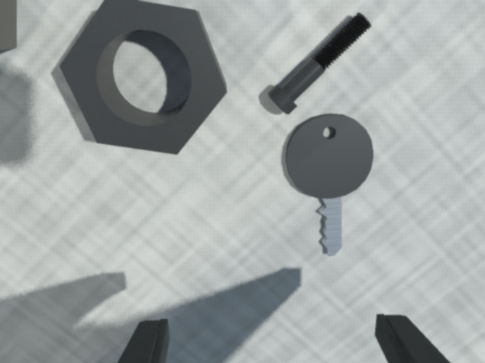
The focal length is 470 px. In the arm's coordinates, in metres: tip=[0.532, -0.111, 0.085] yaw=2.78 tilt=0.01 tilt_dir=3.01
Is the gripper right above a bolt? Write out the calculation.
Bolt: at (318, 64)
Spot straight below the gripper: (258, 248)
Offset right in the image ~ 0.017 m
Offset up in the image ~ 0.062 m
Image right, in the arm's axes = (cos(yaw), sin(yaw)) = (cos(2.78), sin(2.78)) = (-0.935, 0.354)
Image up, in the arm's axes = (-sin(yaw), cos(yaw)) = (-0.354, -0.935)
Move = offset right * image right + offset up * image up = 0.017 * (-0.935, 0.354) + 0.062 * (-0.354, -0.935) = (-0.038, -0.052) m
Target = tip + move = (0.532, -0.111) + (-0.038, -0.052) = (0.494, -0.163) m
Distance to move = sqrt((-0.038)**2 + (-0.052)**2) = 0.064 m
Lined up (within 0.02 m)? 0.064 >= 0.02, so no
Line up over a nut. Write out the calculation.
Nut: at (103, 90)
Spot straight below the gripper: (258, 248)
Offset right in the image ~ -0.043 m
Offset up in the image ~ 0.057 m
Image right, in the arm's axes = (cos(yaw), sin(yaw)) = (cos(2.78), sin(2.78)) = (-0.935, 0.354)
Image up, in the arm's axes = (-sin(yaw), cos(yaw)) = (-0.354, -0.935)
Move = offset right * image right + offset up * image up = -0.043 * (-0.935, 0.354) + 0.057 * (-0.354, -0.935) = (0.020, -0.069) m
Target = tip + move = (0.532, -0.111) + (0.020, -0.069) = (0.552, -0.180) m
Distance to move = sqrt(0.020**2 + (-0.069)**2) = 0.072 m
Lined up to begin with (within 0.02 m)? 0.072 >= 0.02, so no
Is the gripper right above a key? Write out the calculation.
Key: at (329, 166)
Spot straight below the gripper: (258, 248)
Offset right in the image ~ 0.023 m
Offset up in the image ~ 0.030 m
Image right, in the arm's axes = (cos(yaw), sin(yaw)) = (cos(2.78), sin(2.78)) = (-0.935, 0.354)
Image up, in the arm's axes = (-sin(yaw), cos(yaw)) = (-0.354, -0.935)
Move = offset right * image right + offset up * image up = 0.023 * (-0.935, 0.354) + 0.030 * (-0.354, -0.935) = (-0.032, -0.020) m
Target = tip + move = (0.532, -0.111) + (-0.032, -0.020) = (0.500, -0.131) m
Distance to move = sqrt((-0.032)**2 + (-0.020)**2) = 0.038 m
Lined up (within 0.02 m)? 0.038 >= 0.02, so no
